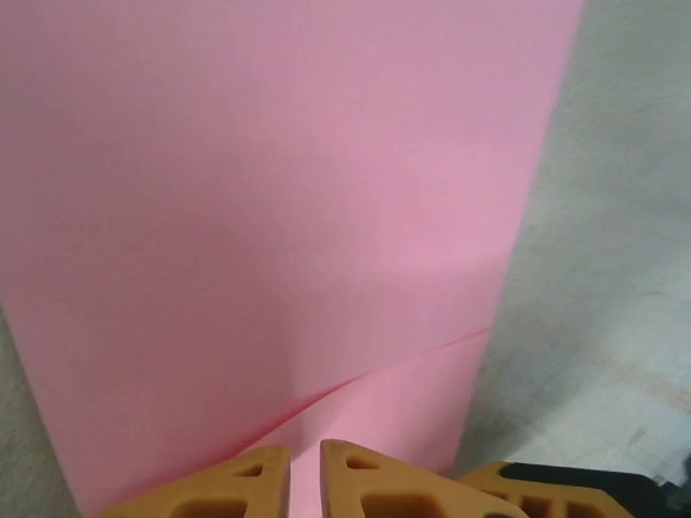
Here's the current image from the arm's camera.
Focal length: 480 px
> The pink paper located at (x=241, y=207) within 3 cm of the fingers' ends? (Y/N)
N
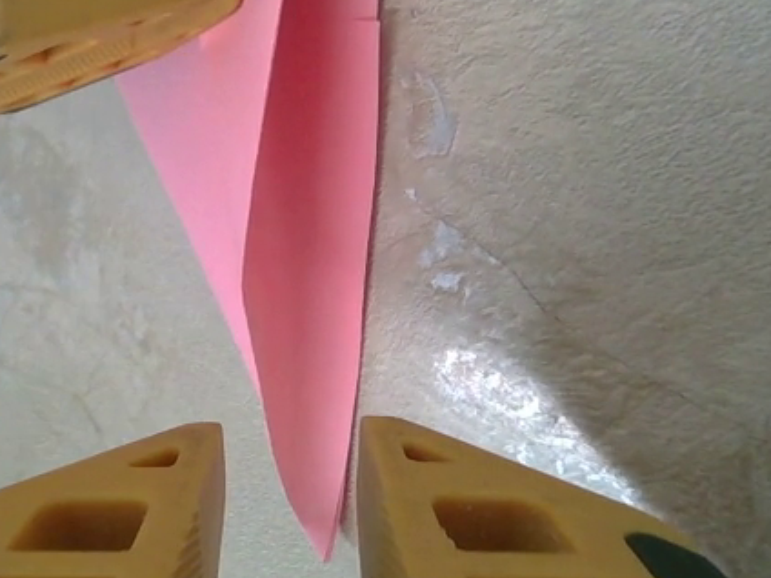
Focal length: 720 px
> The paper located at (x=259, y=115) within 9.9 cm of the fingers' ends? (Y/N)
Y
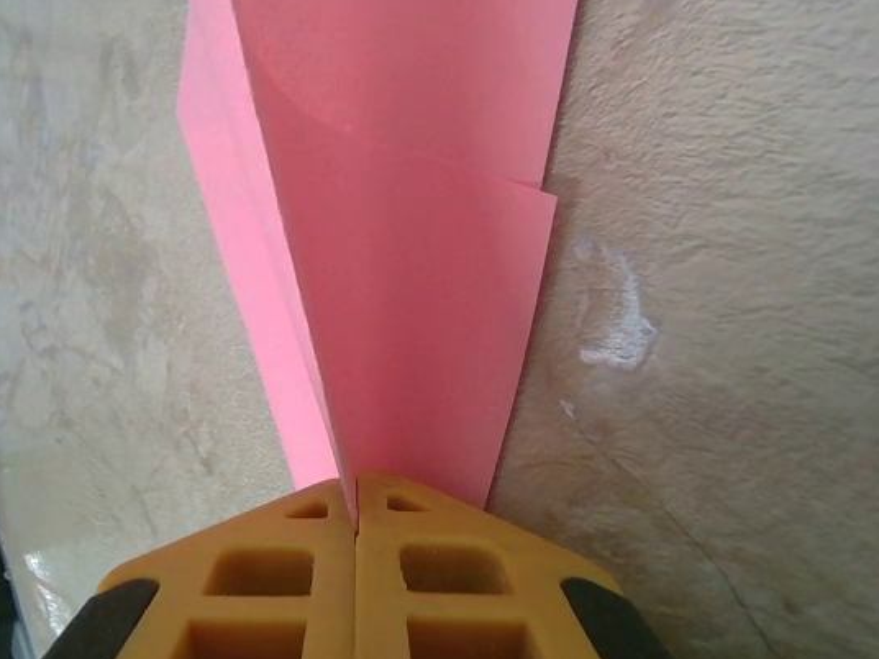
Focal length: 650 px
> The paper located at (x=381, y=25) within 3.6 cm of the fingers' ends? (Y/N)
N
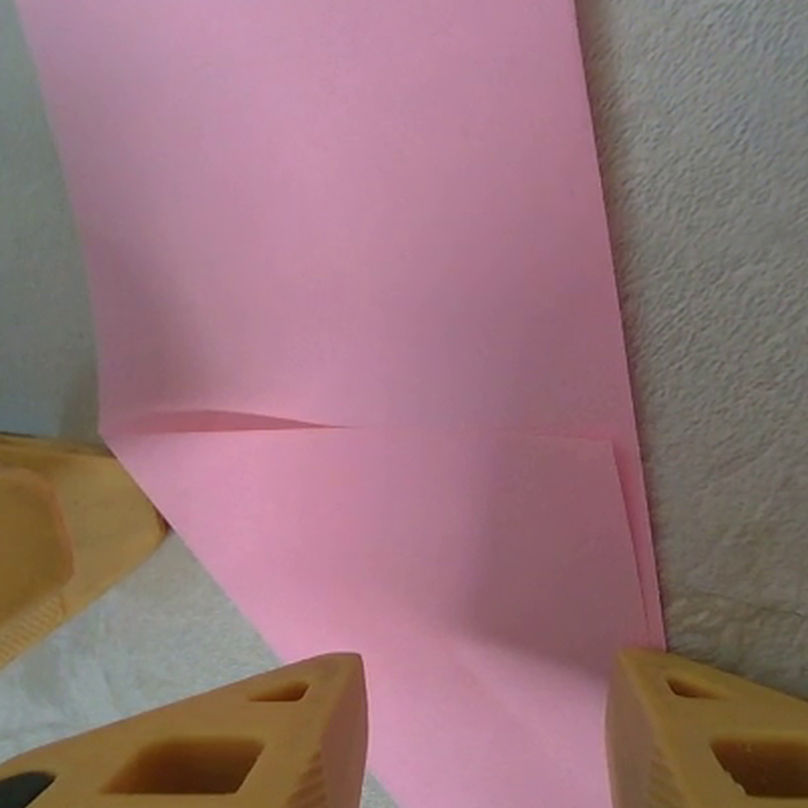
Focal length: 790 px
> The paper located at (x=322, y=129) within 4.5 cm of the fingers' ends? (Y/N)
N
